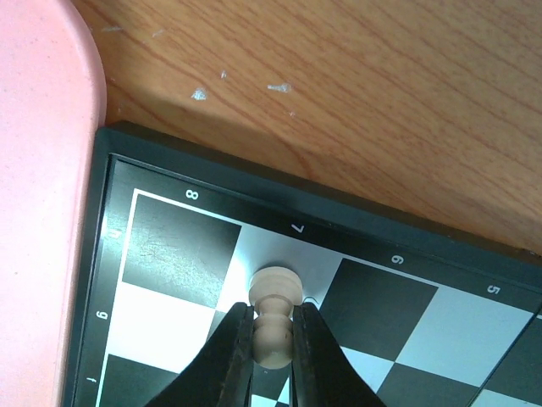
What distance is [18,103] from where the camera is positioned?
102 millimetres

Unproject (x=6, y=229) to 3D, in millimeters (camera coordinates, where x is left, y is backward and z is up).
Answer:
(95, -118, -9)

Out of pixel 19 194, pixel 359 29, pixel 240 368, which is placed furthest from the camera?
pixel 19 194

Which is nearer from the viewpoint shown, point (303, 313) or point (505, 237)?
point (303, 313)

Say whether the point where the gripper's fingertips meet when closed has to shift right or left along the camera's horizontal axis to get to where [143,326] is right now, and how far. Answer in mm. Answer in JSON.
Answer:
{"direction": "left", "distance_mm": 45}

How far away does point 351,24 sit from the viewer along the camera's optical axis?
0.092 metres

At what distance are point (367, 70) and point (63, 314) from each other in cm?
14.1

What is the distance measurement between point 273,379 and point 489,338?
0.240 feet

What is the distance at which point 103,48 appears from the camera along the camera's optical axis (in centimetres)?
9.8

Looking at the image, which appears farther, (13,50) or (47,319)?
(47,319)

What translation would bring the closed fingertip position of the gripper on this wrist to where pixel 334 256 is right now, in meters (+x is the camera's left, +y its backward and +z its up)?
(-0.018, -0.004, 0.018)

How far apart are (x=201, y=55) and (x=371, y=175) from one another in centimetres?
6.4

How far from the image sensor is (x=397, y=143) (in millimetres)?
103

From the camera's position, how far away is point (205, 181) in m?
0.093

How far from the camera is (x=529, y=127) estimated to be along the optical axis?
0.324ft

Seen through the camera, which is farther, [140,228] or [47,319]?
[47,319]

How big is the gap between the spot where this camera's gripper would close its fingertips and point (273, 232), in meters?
0.025

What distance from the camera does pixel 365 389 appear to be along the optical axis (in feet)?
0.170

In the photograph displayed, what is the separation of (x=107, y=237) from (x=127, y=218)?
10 millimetres

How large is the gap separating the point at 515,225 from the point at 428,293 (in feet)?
0.130

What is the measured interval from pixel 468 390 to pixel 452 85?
10.2 cm

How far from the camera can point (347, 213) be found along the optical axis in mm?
95

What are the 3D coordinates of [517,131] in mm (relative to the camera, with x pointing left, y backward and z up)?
(-74, -99, 22)

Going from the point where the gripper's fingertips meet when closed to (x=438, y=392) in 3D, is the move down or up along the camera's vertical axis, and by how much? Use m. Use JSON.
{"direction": "down", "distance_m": 0.032}

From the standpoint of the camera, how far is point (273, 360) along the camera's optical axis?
0.255ft

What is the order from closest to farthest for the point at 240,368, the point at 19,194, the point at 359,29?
the point at 240,368, the point at 359,29, the point at 19,194

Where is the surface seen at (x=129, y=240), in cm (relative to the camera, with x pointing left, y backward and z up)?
(4.3, -10.1, -1.1)
